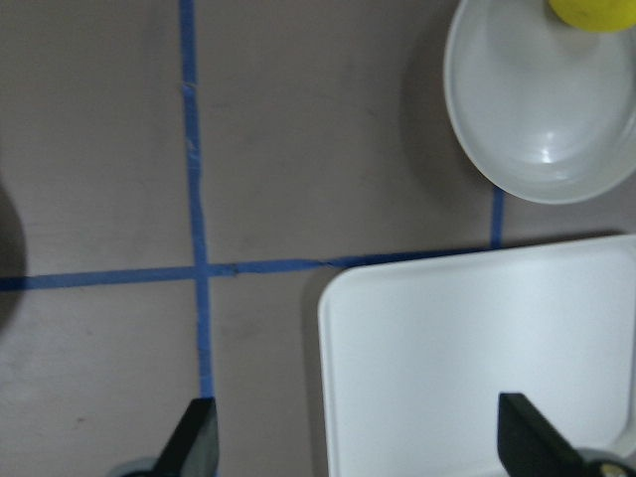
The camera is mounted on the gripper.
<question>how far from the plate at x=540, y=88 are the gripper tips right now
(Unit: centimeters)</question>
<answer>31.1cm</answer>
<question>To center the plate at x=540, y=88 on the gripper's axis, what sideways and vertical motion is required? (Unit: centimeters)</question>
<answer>15.9cm to the right; 15.2cm up</answer>
